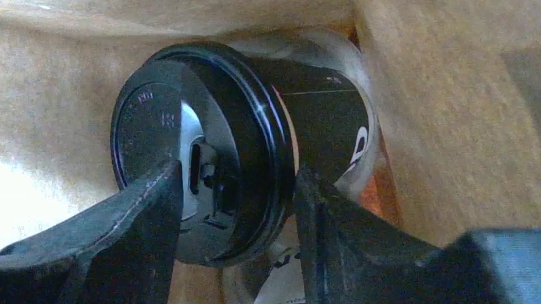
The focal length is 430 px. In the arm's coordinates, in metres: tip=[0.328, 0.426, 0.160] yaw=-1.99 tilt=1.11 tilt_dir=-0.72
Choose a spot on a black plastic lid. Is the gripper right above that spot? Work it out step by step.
Black plastic lid: pixel (199, 115)
Where the gripper would land: (238, 171)
Offset right in the picture ≈ -0.013 m
Offset up in the picture ≈ 0.019 m
Picture right, in the arm's axes = (cos(yaw), sin(yaw)) = (cos(-1.99), sin(-1.99)) = (-0.407, -0.913)
Picture up, in the arm's axes = (-sin(yaw), cos(yaw)) = (0.913, -0.407)
Move = offset right × picture right + offset up × picture up = -0.013 × (-0.407, -0.913) + 0.019 × (0.913, -0.407) = (0.023, 0.004) m
Goal = tip + move = (0.328, 0.426) + (0.023, 0.004) = (0.351, 0.430) m
Length of the move = √(0.023² + 0.004²) = 0.023 m
Lined up (within 0.02 m)? 0.023 ≥ 0.02, so no
